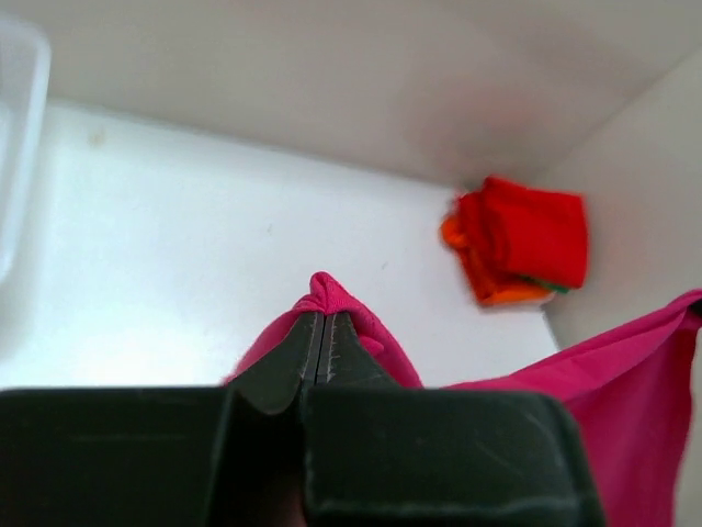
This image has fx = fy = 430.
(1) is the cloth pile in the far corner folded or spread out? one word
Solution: Folded
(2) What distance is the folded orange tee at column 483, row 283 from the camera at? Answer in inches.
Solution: Depth: 31.7 inches.
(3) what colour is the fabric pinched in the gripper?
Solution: bright pink / magenta
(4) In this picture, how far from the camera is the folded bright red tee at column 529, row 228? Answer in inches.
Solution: Approximately 31.2 inches.
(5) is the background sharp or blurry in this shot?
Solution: The background is blurry, with soft edges on the walls and the items further away.
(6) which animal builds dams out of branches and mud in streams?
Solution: the beaver
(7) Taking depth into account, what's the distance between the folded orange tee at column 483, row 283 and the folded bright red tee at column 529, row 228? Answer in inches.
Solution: They're about 5.2 inches apart.
